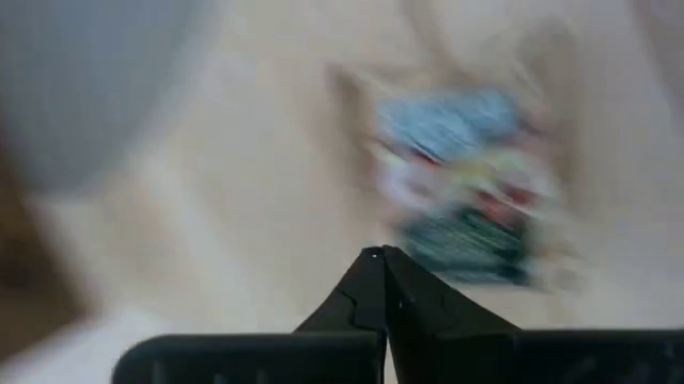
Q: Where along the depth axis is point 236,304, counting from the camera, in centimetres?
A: 16.5
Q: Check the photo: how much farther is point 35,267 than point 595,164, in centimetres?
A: 10.3
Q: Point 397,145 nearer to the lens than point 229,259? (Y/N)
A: Y
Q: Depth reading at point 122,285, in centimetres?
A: 19.2
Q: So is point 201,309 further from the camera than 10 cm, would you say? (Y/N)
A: Y
